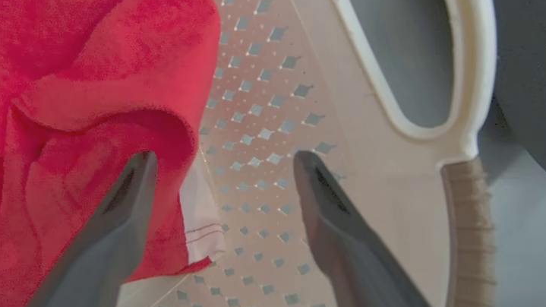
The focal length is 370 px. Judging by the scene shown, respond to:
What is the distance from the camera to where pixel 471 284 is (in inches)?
3.99

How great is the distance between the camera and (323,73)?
12.4cm

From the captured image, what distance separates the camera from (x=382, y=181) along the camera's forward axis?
0.399 feet

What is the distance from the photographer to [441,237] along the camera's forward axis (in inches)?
4.33

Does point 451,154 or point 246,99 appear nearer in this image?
point 451,154

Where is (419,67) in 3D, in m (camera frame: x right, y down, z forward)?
(0.142, -0.084, 0.370)

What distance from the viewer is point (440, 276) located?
4.30 inches

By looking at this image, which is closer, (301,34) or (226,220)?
(301,34)

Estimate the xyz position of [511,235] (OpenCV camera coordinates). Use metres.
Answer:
(0.248, 0.086, 0.409)

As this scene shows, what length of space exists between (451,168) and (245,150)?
0.277 ft

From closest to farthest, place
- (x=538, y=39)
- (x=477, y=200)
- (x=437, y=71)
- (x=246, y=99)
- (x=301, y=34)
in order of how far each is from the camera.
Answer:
(x=477, y=200), (x=301, y=34), (x=246, y=99), (x=538, y=39), (x=437, y=71)

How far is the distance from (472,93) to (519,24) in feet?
0.80

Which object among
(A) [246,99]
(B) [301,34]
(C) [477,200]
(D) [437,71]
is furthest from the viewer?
(D) [437,71]

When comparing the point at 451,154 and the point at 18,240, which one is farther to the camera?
the point at 18,240

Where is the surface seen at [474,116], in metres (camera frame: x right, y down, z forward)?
(0.051, -0.010, 0.098)

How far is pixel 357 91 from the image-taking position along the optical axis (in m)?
0.12

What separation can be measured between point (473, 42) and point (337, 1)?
0.04 meters

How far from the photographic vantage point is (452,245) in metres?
0.11

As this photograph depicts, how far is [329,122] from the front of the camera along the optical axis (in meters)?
0.13

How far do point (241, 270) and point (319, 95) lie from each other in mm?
93

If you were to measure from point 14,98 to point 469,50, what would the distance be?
0.16m

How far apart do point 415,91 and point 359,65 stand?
0.889 feet

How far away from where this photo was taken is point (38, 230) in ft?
0.44
